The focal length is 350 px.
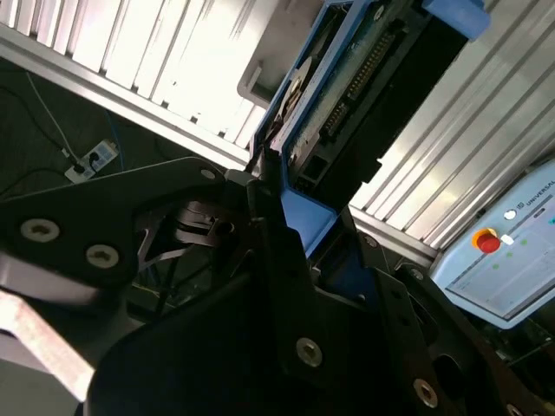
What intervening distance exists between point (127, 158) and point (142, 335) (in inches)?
55.04

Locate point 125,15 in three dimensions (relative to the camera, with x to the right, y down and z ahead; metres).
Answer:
(-0.169, -0.215, 0.382)

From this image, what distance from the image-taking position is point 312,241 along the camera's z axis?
0.12 meters

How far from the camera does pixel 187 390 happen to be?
5.6 centimetres

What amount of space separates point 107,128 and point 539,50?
1.28 metres

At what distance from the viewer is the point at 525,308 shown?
0.60 m

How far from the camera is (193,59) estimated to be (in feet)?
1.34

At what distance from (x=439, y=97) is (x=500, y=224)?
0.22 metres

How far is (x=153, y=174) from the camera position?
0.10 metres

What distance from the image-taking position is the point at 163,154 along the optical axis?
1.33 m

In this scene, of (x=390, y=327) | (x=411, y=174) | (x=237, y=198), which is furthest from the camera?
(x=411, y=174)

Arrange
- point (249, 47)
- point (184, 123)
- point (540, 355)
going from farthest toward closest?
point (540, 355), point (184, 123), point (249, 47)

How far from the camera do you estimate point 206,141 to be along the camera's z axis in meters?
0.46

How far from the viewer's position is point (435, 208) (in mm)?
526

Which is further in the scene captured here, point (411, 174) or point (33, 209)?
point (411, 174)

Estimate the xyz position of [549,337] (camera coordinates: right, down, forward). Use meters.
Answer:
(1.463, 0.702, 1.820)

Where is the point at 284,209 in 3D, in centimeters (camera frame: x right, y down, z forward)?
(0.3, 0.1, 11.8)

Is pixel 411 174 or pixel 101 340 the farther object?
pixel 411 174

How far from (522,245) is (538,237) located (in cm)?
2.5

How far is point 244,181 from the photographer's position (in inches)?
4.62

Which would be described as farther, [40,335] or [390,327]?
[390,327]

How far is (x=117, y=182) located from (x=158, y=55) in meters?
0.38

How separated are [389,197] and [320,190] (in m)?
0.42
